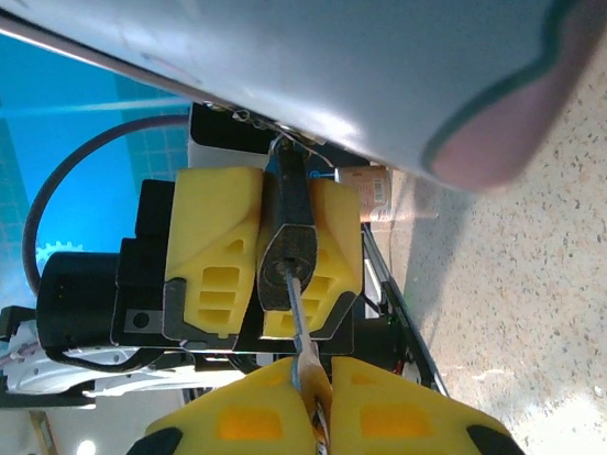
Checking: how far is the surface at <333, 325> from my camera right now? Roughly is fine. I'd say 15 centimeters.
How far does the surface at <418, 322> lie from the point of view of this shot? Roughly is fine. 43 centimeters from the camera.
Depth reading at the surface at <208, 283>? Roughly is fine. Approximately 12 centimeters.
